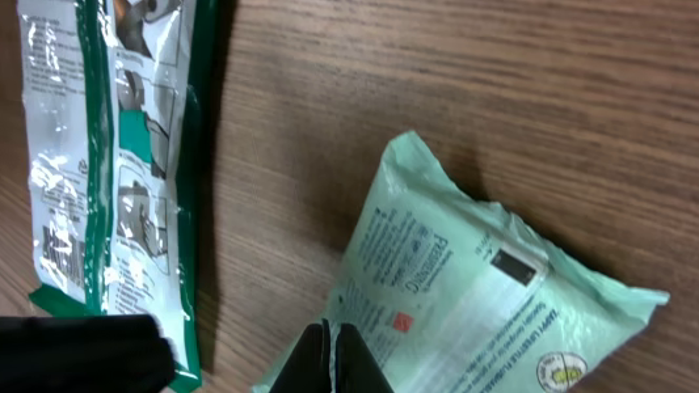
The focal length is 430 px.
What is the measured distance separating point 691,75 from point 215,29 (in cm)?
15.5

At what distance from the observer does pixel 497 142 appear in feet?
0.42

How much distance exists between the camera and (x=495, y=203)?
126mm

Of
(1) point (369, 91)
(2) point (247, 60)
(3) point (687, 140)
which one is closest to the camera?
(3) point (687, 140)

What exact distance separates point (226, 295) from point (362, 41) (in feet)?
0.44

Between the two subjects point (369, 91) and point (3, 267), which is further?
point (3, 267)

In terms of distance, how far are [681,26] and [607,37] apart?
1.5 cm

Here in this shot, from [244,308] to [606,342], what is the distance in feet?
0.48

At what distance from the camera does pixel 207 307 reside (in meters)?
0.21

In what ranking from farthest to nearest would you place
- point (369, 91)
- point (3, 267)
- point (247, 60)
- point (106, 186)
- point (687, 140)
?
point (3, 267)
point (106, 186)
point (247, 60)
point (369, 91)
point (687, 140)

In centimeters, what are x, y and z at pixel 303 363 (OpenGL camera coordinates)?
(-0.8, -2.8, -7.3)

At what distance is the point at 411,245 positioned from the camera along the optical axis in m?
0.12

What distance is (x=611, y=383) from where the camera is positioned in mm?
130

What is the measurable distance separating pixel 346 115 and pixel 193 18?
0.07 m

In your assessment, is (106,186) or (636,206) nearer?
(636,206)

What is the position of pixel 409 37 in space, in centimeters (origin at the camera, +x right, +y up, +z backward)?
(1.9, 5.0, -13.4)

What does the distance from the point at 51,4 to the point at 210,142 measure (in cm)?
10.6

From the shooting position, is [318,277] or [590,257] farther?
[318,277]

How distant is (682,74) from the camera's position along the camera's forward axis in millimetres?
105

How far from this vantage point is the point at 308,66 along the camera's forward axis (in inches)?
6.01

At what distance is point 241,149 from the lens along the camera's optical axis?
17.7 cm

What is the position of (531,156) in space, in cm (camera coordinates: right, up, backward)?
(5.3, 1.2, -12.6)

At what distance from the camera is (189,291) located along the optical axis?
0.647 ft
